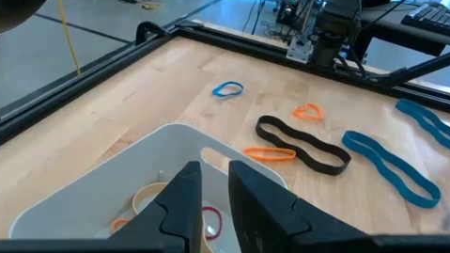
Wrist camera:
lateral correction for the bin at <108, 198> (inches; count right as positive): -3.2
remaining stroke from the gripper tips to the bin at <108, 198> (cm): 14.4
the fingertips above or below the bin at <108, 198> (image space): above
